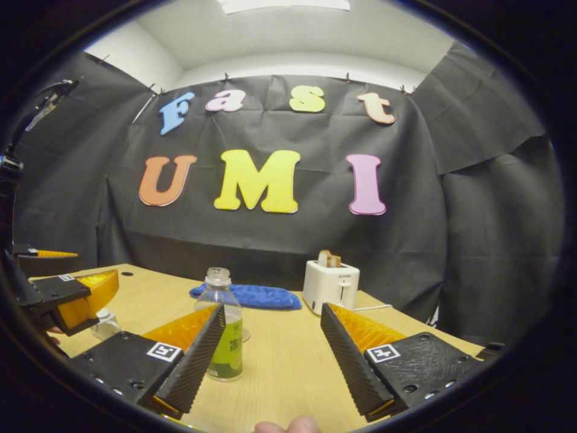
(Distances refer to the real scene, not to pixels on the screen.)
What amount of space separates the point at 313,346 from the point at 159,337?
36.2cm

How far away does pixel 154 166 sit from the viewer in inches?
35.23

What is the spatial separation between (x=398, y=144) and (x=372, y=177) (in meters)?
0.30

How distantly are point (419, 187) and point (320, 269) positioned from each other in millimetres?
672

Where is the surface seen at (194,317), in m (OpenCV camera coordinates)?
(-0.067, 0.083, 0.107)

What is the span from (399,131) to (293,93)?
68.6cm

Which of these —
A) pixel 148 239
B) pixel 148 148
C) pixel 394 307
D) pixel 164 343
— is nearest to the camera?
pixel 164 343

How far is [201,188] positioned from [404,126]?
1.16 metres

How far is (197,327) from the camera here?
9.5cm

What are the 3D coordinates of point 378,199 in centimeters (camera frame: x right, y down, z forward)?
(39.2, -8.3, 75.9)

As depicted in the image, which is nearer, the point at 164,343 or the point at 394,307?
the point at 164,343

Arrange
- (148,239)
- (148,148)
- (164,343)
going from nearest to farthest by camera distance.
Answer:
(164,343), (148,239), (148,148)

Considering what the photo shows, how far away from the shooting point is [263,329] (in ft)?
1.26

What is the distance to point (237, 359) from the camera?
179 mm

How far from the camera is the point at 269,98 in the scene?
3.125 ft

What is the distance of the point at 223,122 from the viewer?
0.92 meters

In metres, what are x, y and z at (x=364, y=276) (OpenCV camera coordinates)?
(0.322, 0.284, 0.720)

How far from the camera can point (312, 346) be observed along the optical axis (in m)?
0.31

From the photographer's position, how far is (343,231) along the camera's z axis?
75.9 centimetres

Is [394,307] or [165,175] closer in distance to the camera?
[394,307]

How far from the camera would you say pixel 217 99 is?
3.211ft

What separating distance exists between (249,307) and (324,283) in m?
0.25
